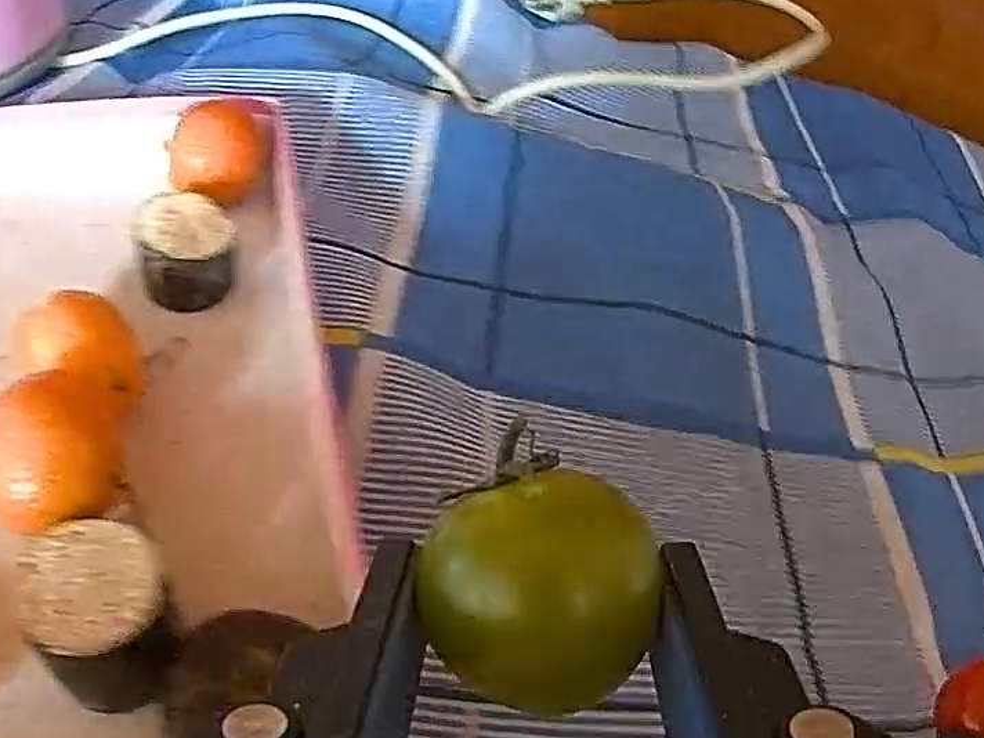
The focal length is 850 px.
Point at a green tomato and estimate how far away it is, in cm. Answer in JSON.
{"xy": [536, 572], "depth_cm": 9.9}
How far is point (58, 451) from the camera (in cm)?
16.4
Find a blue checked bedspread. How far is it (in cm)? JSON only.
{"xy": [943, 404], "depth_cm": 31.3}
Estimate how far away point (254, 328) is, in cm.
25.0
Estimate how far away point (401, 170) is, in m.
0.332
